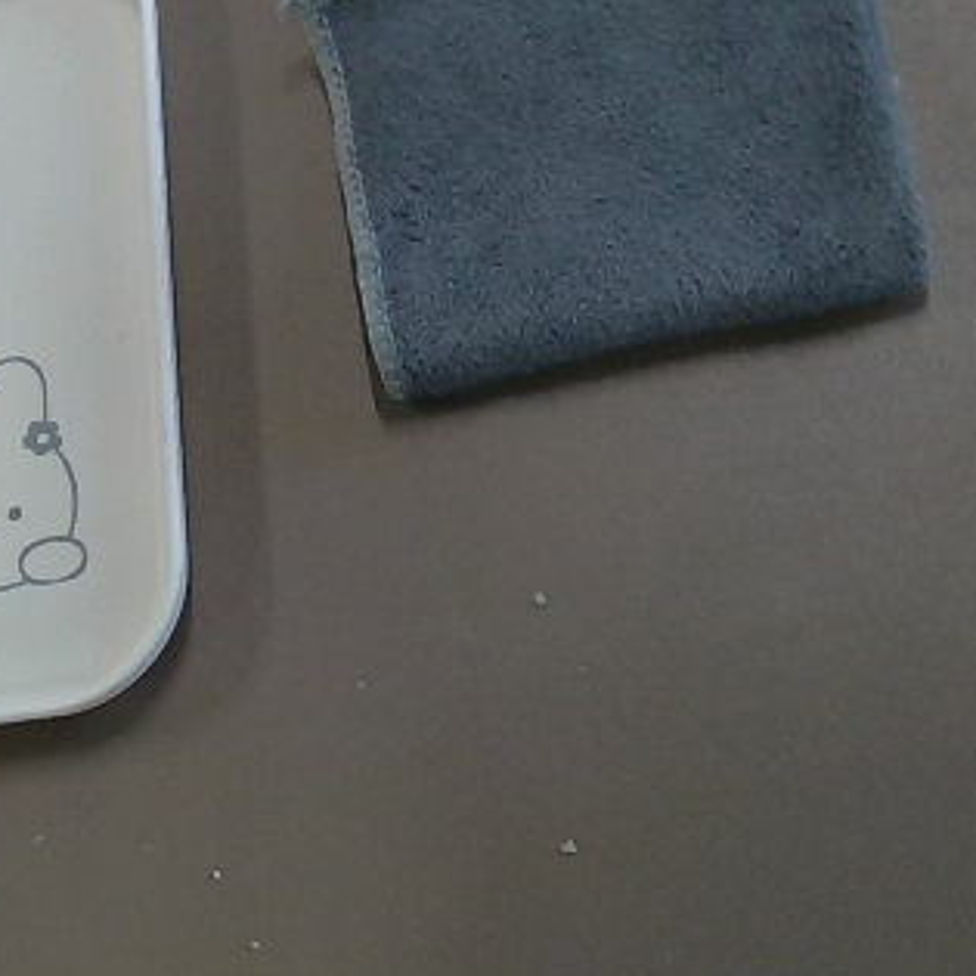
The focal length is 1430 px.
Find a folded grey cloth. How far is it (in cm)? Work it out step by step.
Pixel: (633, 131)
Edge pixels: (339, 167), (885, 53)
Size in the image = sqrt((885 - 339)^2 + (167 - 53)^2) = 558 px
True size: about 12.5 cm
Distance from the camera = focal length * true size / size in the image = 1430 * 12.5 / 558 = 32.0 cm
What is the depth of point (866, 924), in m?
0.286
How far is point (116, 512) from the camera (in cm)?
35.4
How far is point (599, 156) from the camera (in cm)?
33.0
